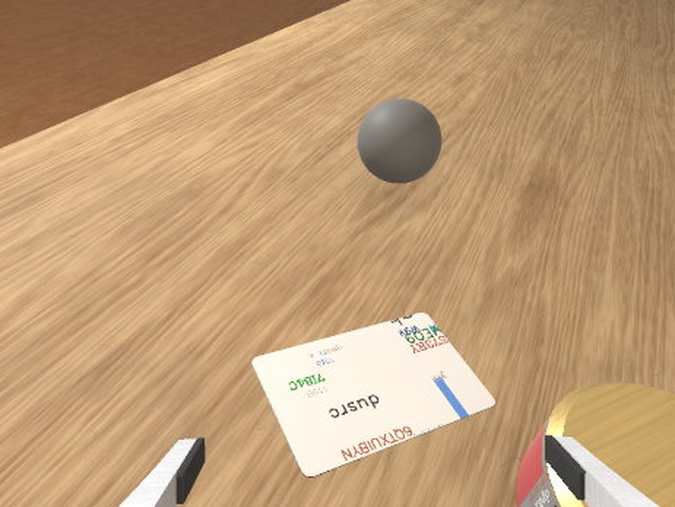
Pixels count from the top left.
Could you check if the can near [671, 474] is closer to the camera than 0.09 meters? No.
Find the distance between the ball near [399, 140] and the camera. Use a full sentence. Along the camera's viewing axis, the ball near [399, 140] is 0.319 meters out.
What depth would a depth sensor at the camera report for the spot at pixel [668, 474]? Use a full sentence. In camera coordinates, the spot at pixel [668, 474] has a depth of 0.181 meters.
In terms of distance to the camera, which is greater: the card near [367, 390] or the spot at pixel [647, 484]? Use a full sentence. Depth comparison of the card near [367, 390] and the spot at pixel [647, 484]: the farther is the card near [367, 390].
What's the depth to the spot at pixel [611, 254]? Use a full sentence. Measured from the camera, the spot at pixel [611, 254] is 0.335 meters away.
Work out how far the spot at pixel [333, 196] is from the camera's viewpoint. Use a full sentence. Measured from the camera, the spot at pixel [333, 196] is 0.332 meters away.
